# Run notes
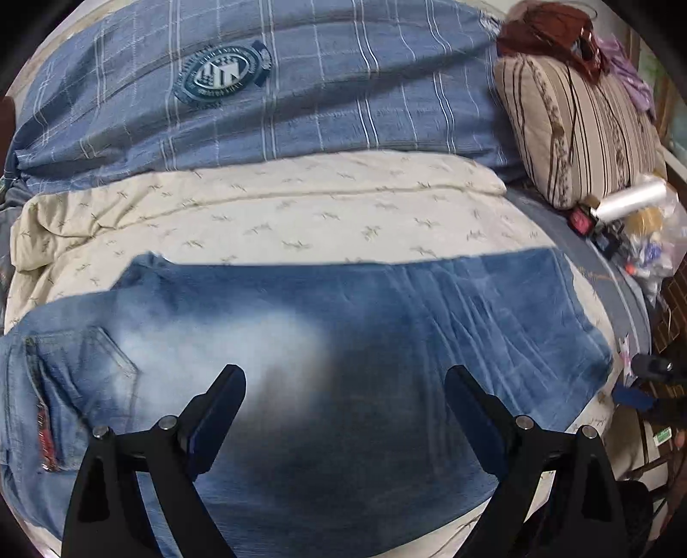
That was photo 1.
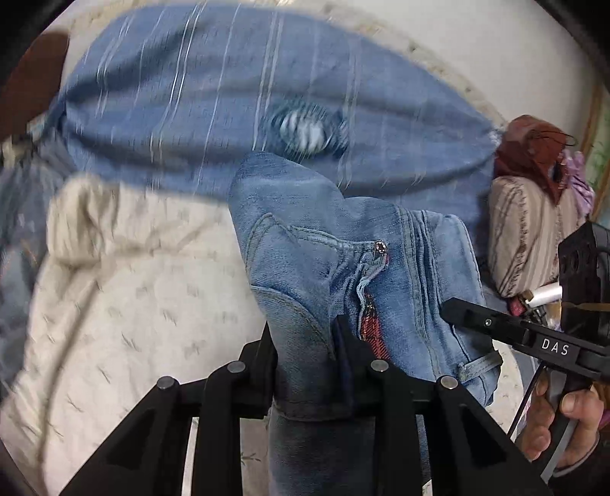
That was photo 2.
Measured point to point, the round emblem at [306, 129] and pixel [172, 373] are 0.401 metres apart.
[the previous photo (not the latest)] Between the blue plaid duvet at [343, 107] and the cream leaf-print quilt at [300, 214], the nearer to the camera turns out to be the cream leaf-print quilt.
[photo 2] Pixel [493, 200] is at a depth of 0.439 metres.
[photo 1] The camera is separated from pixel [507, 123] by 0.395 metres.
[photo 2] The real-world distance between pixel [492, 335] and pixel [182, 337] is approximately 0.281 metres.
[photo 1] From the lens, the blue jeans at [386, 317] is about 0.187 metres away.
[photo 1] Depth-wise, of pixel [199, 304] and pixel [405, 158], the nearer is pixel [199, 304].
